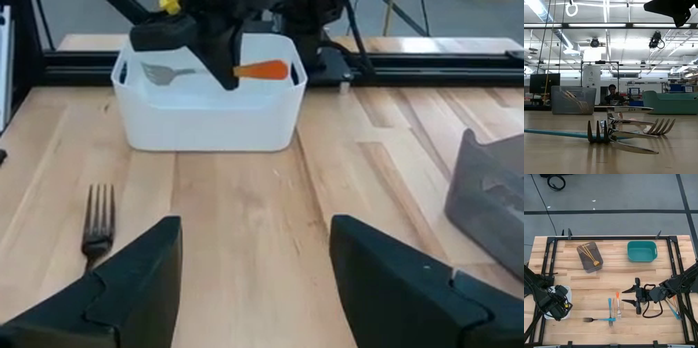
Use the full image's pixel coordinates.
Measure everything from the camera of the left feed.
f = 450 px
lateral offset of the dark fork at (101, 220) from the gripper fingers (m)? 0.114 m left.
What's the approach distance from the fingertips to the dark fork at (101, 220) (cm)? 24.7 cm.
